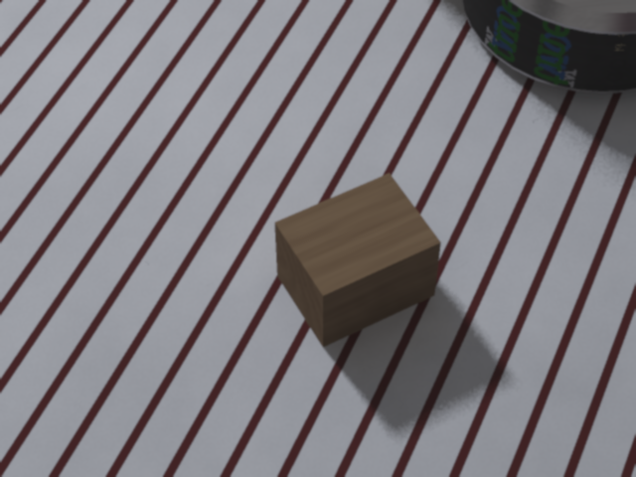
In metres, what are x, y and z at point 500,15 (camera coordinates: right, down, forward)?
(0.057, -0.070, 0.418)

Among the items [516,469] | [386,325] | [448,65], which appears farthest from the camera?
[448,65]

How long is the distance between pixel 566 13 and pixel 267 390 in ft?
0.479

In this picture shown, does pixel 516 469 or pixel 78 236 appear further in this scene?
pixel 78 236

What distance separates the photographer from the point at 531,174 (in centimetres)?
40.8

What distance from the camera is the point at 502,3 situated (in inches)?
16.28

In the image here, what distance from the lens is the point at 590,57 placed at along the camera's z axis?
41.0cm

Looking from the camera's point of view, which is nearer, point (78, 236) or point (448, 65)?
point (78, 236)

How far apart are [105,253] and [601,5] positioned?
0.166 meters

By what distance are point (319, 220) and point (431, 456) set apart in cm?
7.1

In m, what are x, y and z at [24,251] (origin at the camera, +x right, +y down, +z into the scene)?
(-0.086, 0.004, 0.391)

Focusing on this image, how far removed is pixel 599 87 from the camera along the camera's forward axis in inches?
16.55

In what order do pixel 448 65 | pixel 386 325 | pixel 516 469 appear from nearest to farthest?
pixel 516 469
pixel 386 325
pixel 448 65

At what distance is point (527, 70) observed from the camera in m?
0.425

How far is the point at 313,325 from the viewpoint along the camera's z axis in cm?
37.1

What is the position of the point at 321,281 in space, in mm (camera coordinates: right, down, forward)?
(1, 11, 353)

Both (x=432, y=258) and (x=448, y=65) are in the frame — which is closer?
(x=432, y=258)

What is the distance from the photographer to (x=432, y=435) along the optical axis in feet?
1.164

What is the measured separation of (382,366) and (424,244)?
3.6 cm

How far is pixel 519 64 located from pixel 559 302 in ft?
0.285

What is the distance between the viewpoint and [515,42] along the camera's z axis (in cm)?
42.0

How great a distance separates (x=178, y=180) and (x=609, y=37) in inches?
5.42

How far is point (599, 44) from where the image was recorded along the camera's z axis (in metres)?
0.405
